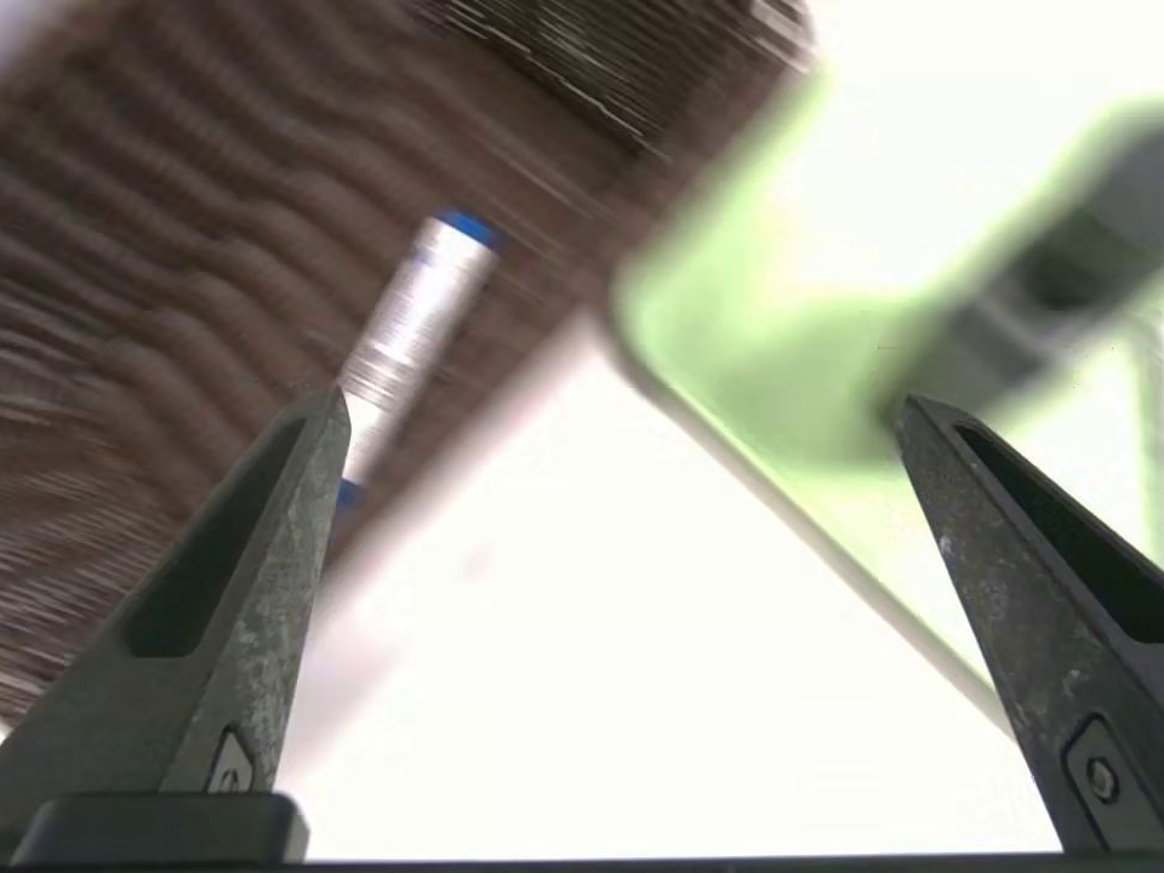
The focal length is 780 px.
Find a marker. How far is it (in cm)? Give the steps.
Position in the image: (416, 315)
Edges: (360, 337), (426, 374)
Apparent size = √((426 - 360)² + (374 - 337)²) = 76 px
True size ≈ 3.1 cm
Distance from the camera = focal length × true size / apparent size = 780 × 3.1 / 76 = 31.8 cm
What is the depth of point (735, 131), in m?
0.203
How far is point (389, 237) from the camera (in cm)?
31.5
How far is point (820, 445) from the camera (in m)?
0.276
